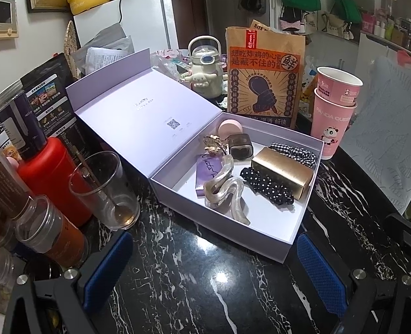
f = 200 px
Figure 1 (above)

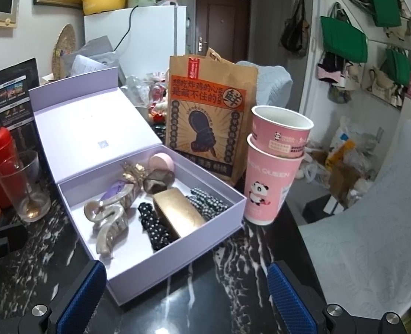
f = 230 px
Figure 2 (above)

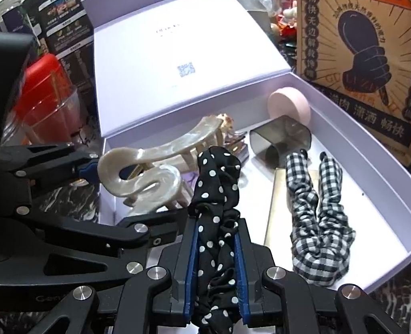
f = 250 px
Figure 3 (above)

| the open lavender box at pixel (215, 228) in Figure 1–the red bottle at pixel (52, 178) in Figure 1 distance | 10 in |
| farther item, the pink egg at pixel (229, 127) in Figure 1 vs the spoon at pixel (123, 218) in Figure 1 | The pink egg |
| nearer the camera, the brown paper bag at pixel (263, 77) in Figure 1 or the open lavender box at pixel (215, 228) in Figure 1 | The open lavender box |
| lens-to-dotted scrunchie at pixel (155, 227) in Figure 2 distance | 12 in |
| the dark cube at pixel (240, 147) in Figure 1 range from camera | 14 in |
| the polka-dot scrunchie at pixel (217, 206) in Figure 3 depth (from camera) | 4 in |
